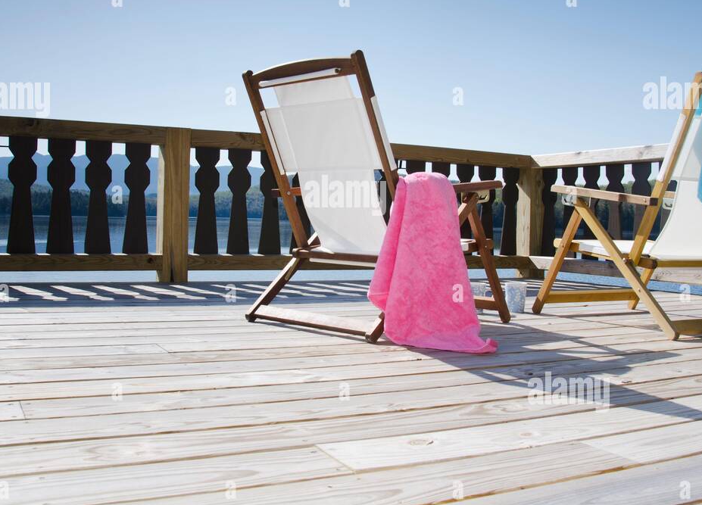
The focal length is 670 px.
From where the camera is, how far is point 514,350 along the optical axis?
2.42 metres

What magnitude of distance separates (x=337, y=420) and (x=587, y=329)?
182 cm

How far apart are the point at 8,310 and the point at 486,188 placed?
2.17m

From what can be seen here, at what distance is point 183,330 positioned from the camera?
266 centimetres

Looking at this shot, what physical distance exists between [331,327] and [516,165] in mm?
3241

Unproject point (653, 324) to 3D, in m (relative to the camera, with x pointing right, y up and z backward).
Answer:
(1.42, -0.34, -3.17)

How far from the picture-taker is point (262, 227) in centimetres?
465

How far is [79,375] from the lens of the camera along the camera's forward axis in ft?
6.03

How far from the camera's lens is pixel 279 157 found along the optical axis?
2999 mm

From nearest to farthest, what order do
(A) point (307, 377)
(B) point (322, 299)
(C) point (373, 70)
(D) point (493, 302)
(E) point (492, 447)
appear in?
(E) point (492, 447) < (A) point (307, 377) < (C) point (373, 70) < (D) point (493, 302) < (B) point (322, 299)

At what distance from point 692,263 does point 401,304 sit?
4.41ft

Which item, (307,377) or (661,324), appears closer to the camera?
(307,377)

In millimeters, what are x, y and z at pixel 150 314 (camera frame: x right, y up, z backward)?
(-912, -282, -3036)

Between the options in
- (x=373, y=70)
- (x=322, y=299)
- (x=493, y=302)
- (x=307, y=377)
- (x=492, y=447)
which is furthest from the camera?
(x=322, y=299)

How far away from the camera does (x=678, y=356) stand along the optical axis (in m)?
2.41

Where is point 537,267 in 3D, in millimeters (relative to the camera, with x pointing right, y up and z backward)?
(1508, -121, -5422)

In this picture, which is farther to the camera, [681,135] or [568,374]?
[681,135]

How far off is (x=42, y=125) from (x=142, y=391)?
278 cm

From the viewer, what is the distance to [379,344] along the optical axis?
2555mm

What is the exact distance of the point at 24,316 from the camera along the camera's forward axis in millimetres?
2856

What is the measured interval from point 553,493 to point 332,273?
15.2ft

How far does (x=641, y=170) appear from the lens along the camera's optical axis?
15.7 ft
